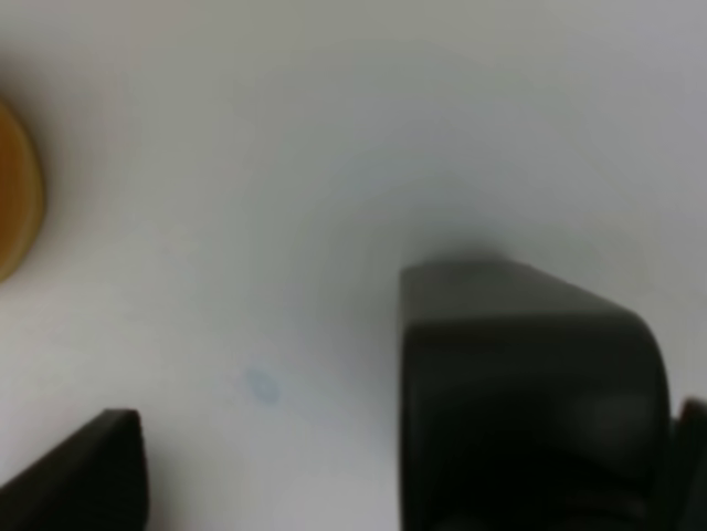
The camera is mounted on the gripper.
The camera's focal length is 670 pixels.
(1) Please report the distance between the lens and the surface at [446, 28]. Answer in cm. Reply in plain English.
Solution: The surface at [446, 28] has a depth from the camera of 19.4 cm.
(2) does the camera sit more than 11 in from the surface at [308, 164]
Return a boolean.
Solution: False
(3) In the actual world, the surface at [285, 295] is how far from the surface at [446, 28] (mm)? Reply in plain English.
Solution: Straight-line distance, the surface at [285, 295] to the surface at [446, 28]: 91 mm.
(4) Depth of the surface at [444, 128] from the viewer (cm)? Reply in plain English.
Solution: From where the picture was taken, the surface at [444, 128] is about 19.6 cm away.
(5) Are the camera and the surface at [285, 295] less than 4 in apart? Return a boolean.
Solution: False
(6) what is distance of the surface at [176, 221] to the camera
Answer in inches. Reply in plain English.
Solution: The z-distance from the camera to the surface at [176, 221] is 7.9 in.
